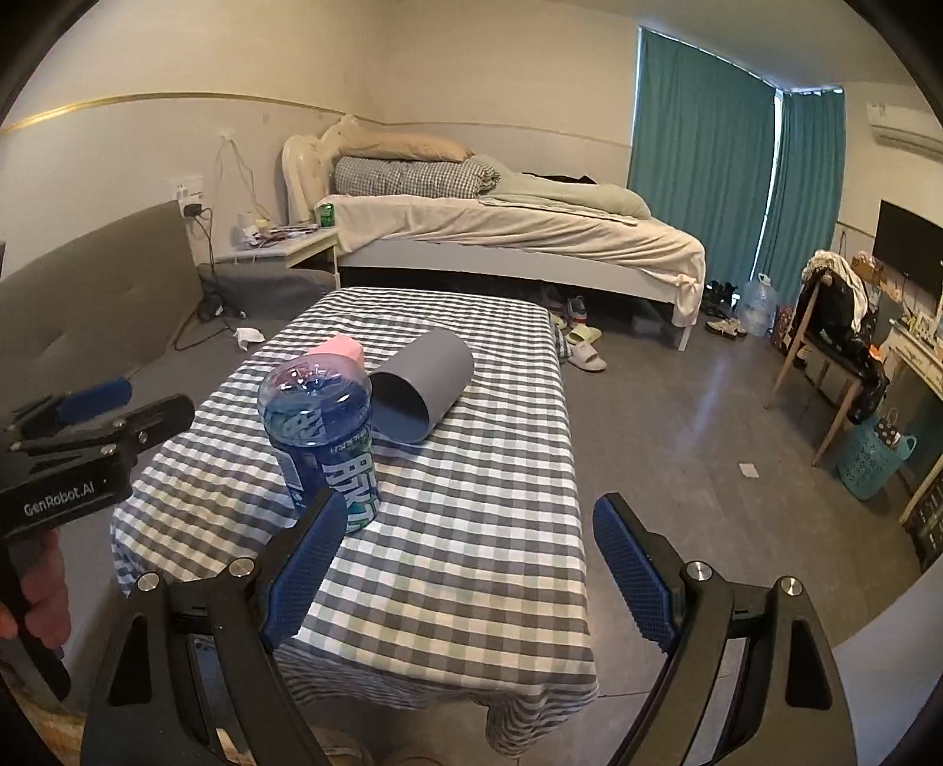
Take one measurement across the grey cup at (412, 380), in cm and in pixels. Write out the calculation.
Physical span ≈ 6.8 cm
Endpoints: (388, 359), (448, 411)
Apparent span = √((448 - 388)² + (411 - 359)²) = 79 px
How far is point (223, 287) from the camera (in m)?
0.977
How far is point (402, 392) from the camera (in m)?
0.342
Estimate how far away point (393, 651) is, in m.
0.167
